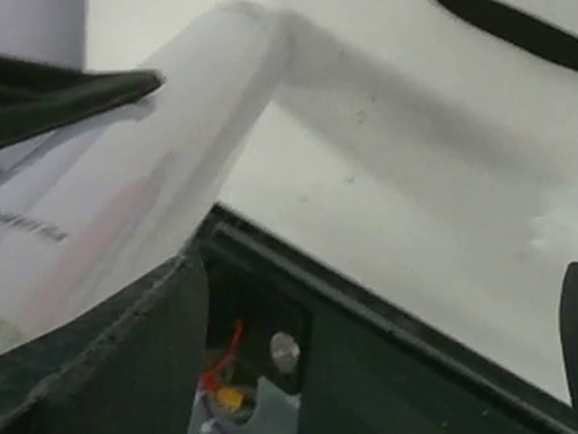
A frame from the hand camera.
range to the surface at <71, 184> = 10.0 inches
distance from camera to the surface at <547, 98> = 16.4 inches
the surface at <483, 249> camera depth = 18.4 inches
